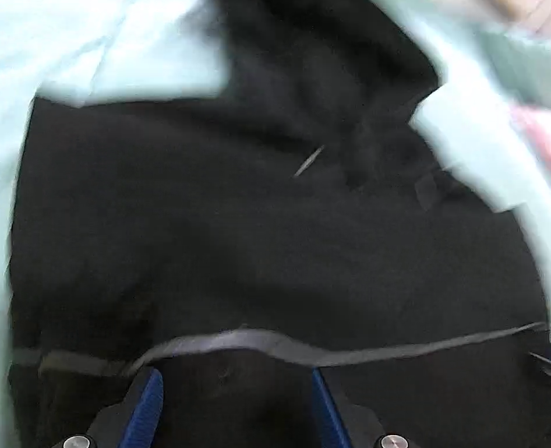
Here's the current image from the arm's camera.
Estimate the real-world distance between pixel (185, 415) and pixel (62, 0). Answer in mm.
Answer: Roughly 382 millimeters.
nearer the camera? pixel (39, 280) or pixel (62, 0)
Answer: Pixel (39, 280) is closer.
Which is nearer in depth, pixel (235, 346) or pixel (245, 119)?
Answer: pixel (235, 346)
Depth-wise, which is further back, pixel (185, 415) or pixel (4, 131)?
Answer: Pixel (4, 131) is further away.
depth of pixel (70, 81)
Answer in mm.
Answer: Pixel (70, 81) sits about 219 millimeters away.
